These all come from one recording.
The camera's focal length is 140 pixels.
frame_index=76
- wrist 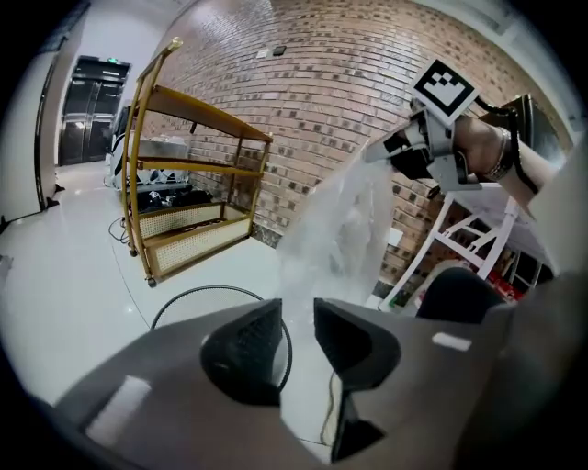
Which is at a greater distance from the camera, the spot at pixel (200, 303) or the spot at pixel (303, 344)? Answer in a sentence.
That would be the spot at pixel (303, 344).

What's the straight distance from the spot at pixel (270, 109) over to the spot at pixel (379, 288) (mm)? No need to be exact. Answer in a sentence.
My estimate is 1328 mm.

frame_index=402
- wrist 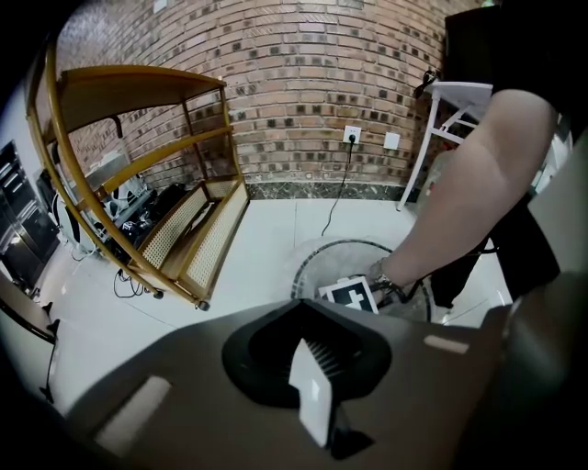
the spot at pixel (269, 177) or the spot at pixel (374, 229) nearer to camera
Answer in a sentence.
The spot at pixel (374, 229) is closest.

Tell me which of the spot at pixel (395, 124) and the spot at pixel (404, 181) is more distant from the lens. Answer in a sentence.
The spot at pixel (404, 181) lies farther out.

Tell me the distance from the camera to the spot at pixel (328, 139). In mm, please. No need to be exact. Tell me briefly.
Roughly 628 mm from the viewpoint.

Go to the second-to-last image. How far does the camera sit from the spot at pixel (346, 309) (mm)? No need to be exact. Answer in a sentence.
The camera is 72 mm from the spot at pixel (346, 309).

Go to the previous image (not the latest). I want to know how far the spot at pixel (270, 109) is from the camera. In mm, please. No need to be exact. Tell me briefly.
Depth: 702 mm.

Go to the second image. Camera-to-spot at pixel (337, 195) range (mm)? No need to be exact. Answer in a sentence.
It's 845 mm away.

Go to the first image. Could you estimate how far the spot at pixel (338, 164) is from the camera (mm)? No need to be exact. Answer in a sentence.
That's 680 mm.

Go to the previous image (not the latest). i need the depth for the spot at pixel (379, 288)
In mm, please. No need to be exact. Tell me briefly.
Approximately 767 mm.

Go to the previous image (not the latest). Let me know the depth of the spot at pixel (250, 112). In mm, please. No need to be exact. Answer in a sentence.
I'd say 746 mm.

